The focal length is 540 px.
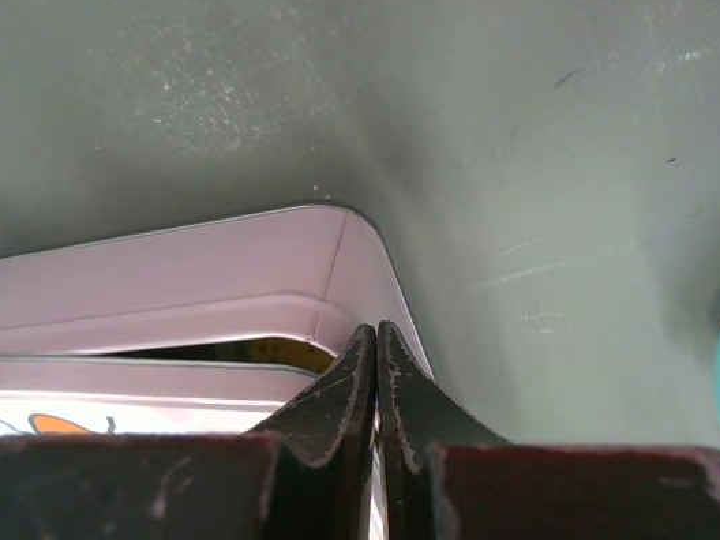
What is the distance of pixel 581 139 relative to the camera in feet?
0.497

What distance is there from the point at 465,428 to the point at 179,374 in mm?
98

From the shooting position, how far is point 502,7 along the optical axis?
0.131 metres

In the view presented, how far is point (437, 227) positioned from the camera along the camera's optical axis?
182mm

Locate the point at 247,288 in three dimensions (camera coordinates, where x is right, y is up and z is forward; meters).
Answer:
(-0.032, -0.005, 0.157)

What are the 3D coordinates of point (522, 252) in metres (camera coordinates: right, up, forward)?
(0.057, 0.006, 0.184)

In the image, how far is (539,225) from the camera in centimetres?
17.5

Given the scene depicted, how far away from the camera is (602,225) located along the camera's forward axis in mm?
171

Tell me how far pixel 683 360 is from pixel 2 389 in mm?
242

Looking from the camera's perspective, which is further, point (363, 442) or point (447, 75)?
point (447, 75)

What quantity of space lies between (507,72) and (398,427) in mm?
105

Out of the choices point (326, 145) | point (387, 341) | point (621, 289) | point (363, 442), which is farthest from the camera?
point (621, 289)

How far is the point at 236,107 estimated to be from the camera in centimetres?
16.2

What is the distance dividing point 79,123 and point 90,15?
0.038 metres

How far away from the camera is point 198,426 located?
158 mm

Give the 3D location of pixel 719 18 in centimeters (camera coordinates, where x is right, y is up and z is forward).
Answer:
(8.8, 6.2, 12.4)

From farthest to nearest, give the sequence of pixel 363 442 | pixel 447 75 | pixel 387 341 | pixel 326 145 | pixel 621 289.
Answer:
pixel 621 289 > pixel 326 145 > pixel 447 75 > pixel 387 341 > pixel 363 442

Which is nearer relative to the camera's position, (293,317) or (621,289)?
(293,317)

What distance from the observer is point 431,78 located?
146mm

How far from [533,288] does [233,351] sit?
0.108 m

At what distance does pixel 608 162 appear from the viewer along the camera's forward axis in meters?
0.155

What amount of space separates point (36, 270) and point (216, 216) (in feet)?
0.243

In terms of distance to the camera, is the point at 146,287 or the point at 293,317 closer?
the point at 293,317
